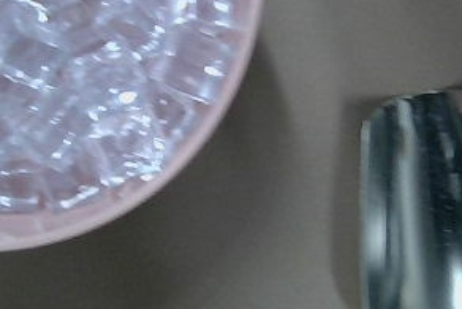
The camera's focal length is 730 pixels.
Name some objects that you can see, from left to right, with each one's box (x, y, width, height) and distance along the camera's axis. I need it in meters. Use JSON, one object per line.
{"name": "clear ice cube", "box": [41, 146, 67, 66], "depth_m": 0.281}
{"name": "clear ice cube", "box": [153, 30, 81, 75], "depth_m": 0.275}

